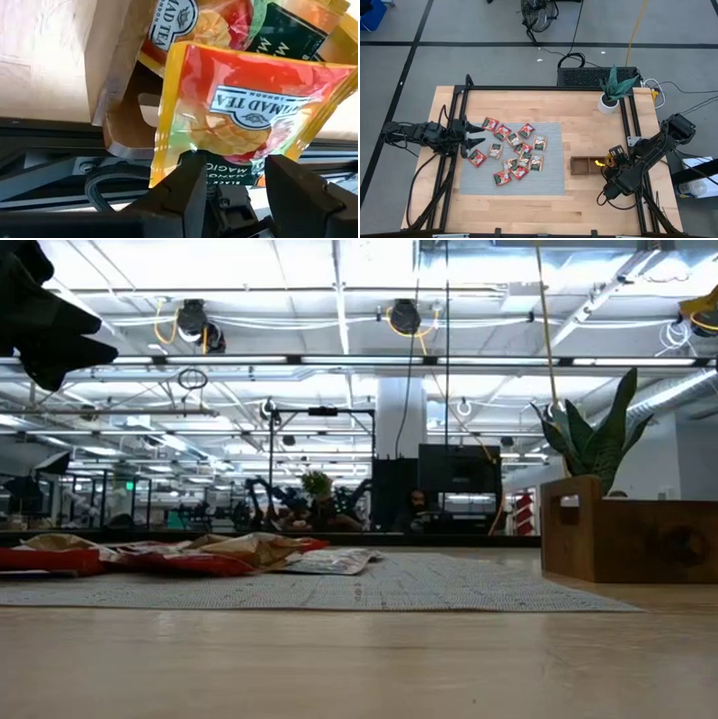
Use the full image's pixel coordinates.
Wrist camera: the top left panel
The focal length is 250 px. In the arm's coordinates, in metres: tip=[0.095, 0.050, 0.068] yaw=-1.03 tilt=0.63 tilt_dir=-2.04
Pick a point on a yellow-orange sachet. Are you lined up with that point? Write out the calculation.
Yellow-orange sachet: at (249, 107)
Going straight down, the gripper lands at: (235, 158)
Error right in the image ≈ 0.005 m
Error up in the image ≈ 0.026 m
Image right, in the arm's axes = (cos(yaw), sin(yaw)) = (cos(-1.03), sin(-1.03)) = (0.515, -0.857)
Image up, in the arm's axes = (-sin(yaw), cos(yaw)) = (0.857, 0.515)
Move = error right × image right + error up × image up = 0.005 × (0.515, -0.857) + 0.026 × (0.857, 0.515) = (0.025, 0.009) m
New position = tip + move = (0.095, 0.050) + (0.025, 0.009) = (0.120, 0.059) m
Length of the move = √(0.025² + 0.009²) = 0.027 m
Lined up (within 0.02 m)? 0.027 ≥ 0.02, so no
